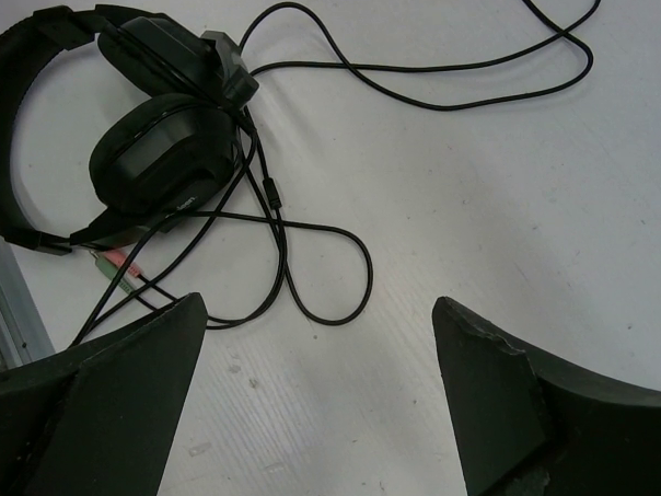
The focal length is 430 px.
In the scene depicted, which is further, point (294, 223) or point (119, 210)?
point (294, 223)

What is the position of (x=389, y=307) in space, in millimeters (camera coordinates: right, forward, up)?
(37, 272, -38)

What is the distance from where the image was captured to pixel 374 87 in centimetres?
30.7

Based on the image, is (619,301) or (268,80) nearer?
(619,301)

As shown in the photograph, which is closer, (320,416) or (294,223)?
(320,416)

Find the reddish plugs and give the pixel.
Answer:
(119, 258)

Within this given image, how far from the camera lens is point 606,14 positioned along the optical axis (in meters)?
0.31

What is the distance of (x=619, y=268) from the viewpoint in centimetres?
26.6

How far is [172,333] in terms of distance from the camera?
0.12m

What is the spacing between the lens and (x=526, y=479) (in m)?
0.08

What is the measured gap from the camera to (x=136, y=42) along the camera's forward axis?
24.9 centimetres

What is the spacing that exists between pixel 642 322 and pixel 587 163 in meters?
0.11

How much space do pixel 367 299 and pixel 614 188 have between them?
17.9cm

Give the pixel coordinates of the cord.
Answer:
[283, 253]

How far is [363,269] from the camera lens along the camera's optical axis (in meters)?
0.28

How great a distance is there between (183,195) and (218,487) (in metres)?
0.18

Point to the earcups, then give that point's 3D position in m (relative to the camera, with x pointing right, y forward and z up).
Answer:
(167, 153), at (-0.088, 0.235, 0.051)

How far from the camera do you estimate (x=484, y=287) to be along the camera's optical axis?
0.886 ft

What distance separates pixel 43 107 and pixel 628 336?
1.432ft

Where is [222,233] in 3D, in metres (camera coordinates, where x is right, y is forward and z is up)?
(-0.073, 0.292, 0.010)
